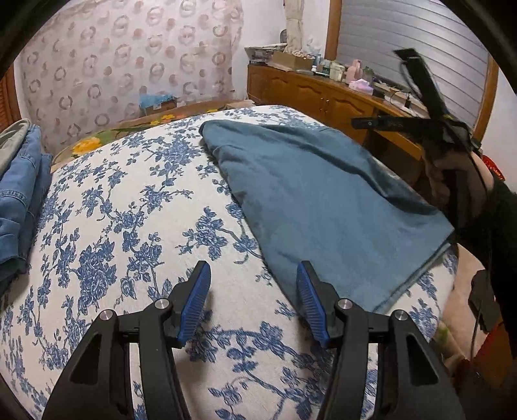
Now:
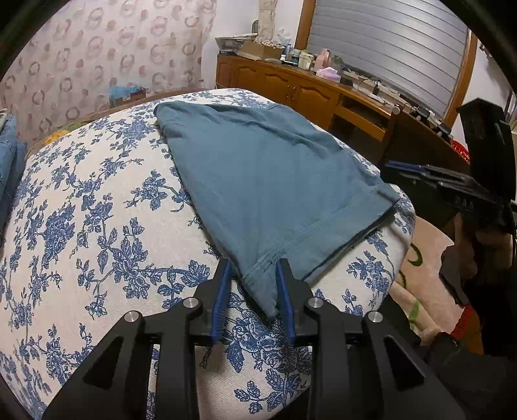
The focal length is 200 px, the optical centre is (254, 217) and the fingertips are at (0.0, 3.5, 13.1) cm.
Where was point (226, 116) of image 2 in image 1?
[281, 137]
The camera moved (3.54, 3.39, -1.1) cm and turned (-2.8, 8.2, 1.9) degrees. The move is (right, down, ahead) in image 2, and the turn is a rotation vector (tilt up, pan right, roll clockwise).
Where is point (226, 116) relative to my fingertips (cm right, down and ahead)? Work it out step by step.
In image 1: (281, 137)
Lens distortion: too large to triangulate
Depth ~ 25.7 cm
Right of the camera ~ -3.9 cm
Down from the camera ~ -14.4 cm
From the fingertips = (right, down, depth) - fingertips = (-3.9, -14.4, 25.7) - (0.0, 3.5, 13.1) = (-3.9, -17.9, 12.6) cm
Is that point where the fingertips would close? no
